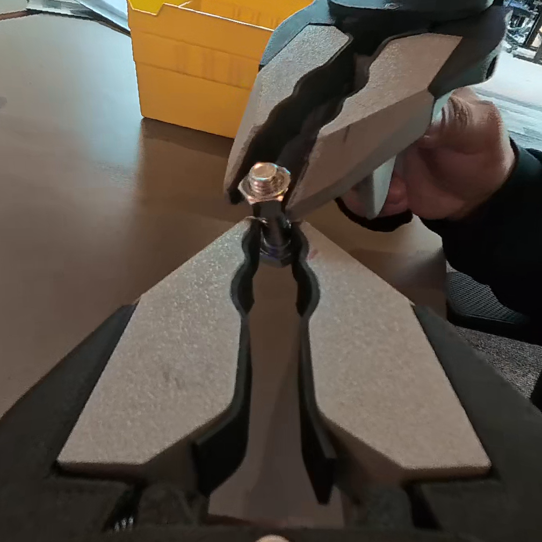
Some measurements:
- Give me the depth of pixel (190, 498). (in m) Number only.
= 0.075
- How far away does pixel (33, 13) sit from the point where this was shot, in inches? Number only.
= 23.9
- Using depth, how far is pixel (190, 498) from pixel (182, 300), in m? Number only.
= 0.040
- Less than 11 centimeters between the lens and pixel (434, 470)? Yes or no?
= yes
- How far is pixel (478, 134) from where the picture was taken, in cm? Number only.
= 21.4
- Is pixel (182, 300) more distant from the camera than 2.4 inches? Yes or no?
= yes
